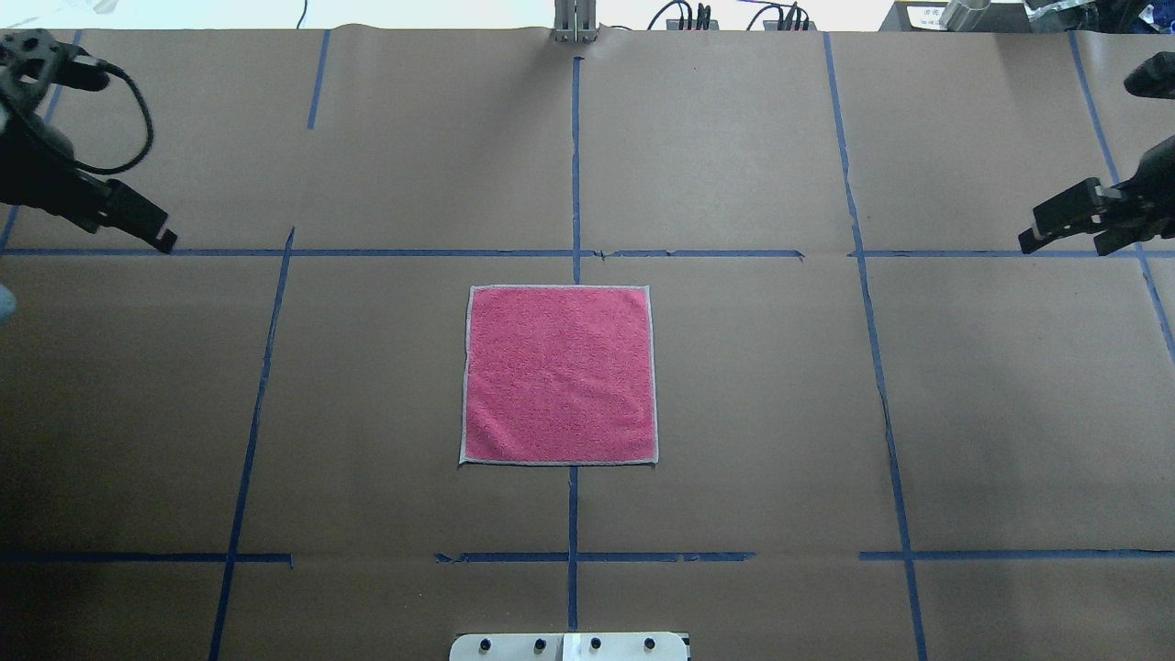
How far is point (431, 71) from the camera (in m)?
1.013
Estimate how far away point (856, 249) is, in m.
0.901
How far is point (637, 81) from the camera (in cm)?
100.9
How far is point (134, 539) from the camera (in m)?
0.759
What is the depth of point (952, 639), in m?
0.731
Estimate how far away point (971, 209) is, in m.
0.932
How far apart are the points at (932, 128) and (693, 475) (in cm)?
65.6
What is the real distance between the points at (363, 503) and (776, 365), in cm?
54.9
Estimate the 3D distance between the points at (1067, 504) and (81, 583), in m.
1.172
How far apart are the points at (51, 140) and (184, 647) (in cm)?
54.1
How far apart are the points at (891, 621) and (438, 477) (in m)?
0.555
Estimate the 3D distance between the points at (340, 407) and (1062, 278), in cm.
99.4
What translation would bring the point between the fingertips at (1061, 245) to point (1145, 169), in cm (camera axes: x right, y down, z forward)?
-1.6, -4.8, -11.5
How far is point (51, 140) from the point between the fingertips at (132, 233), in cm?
14.2
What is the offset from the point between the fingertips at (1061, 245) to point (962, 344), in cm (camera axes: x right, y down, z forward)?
1.9, 10.5, 20.6
